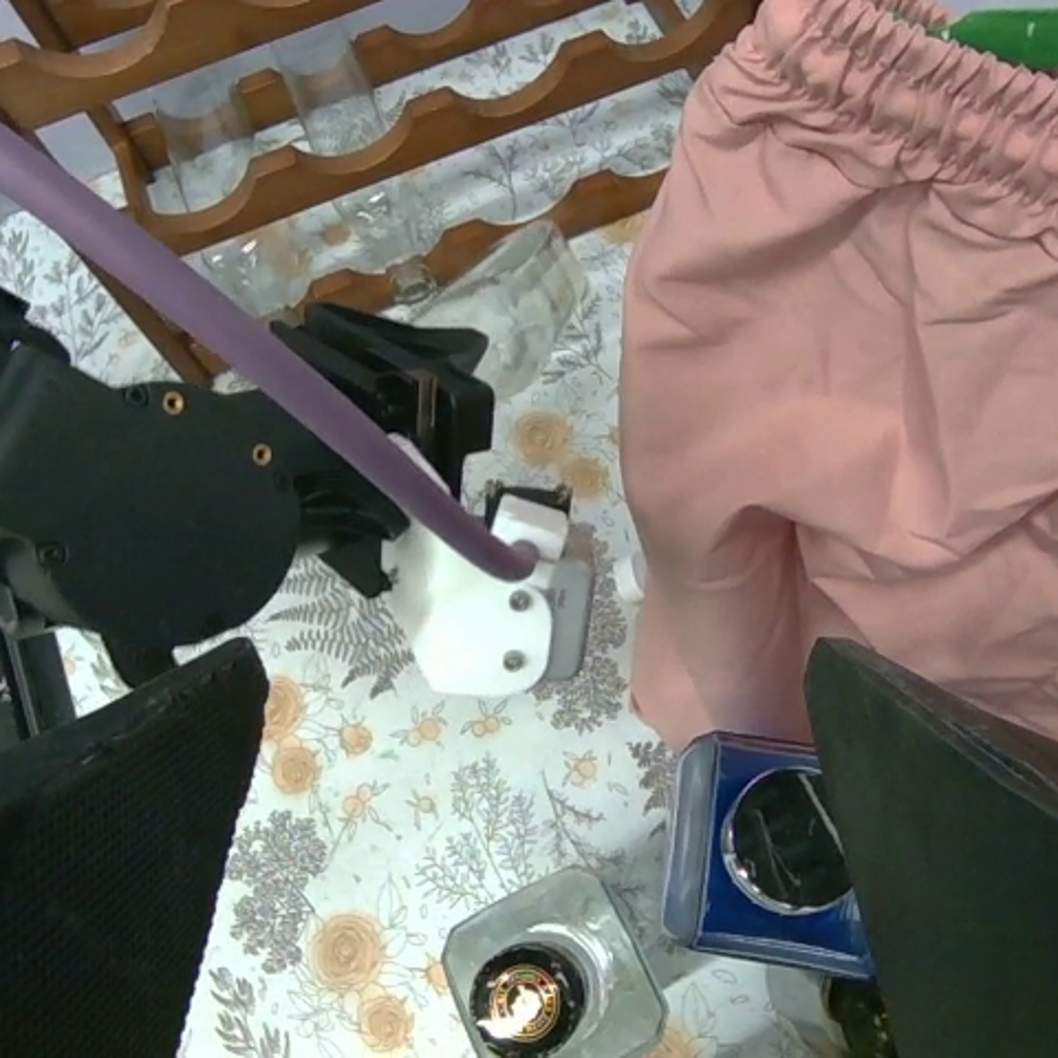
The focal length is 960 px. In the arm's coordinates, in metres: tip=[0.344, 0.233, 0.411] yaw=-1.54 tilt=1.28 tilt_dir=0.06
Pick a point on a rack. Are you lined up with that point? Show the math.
Rack: pixel (45, 82)
Going straight down, the gripper lands at: (616, 860)
Offset right in the image ≈ -0.254 m
Offset up in the image ≈ 0.335 m
Image right, in the arm's axes = (cos(yaw), sin(yaw)) = (cos(-1.54), sin(-1.54)) = (0.031, -1.000)
Image up, in the arm's axes = (-sin(yaw), cos(yaw)) = (1.000, 0.031)
Move = offset right × image right + offset up × image up = -0.254 × (0.031, -1.000) + 0.335 × (1.000, 0.031) = (0.327, 0.264) m
New position = tip + move = (0.344, 0.233) + (0.327, 0.264) = (0.671, 0.497) m
Distance to move = √(0.327² + 0.264²) = 0.420 m
Lined up (within 0.02 m)? 0.420 ≥ 0.02, so no
